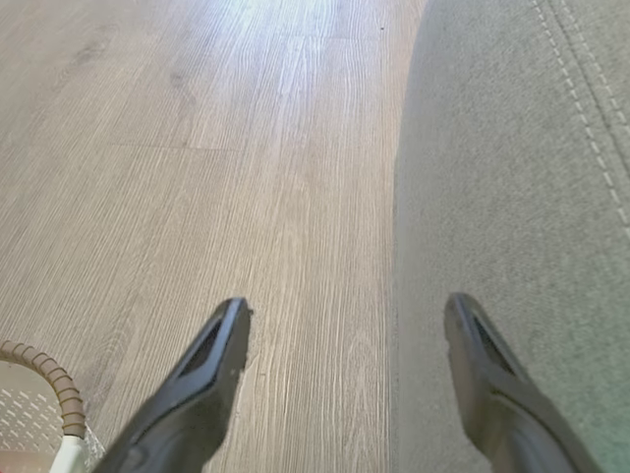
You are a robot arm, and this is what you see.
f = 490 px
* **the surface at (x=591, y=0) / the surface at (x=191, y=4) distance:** 0.868 m
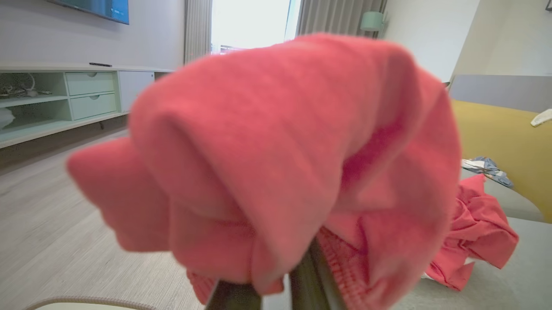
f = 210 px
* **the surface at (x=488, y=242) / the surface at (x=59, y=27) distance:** 2.321 m
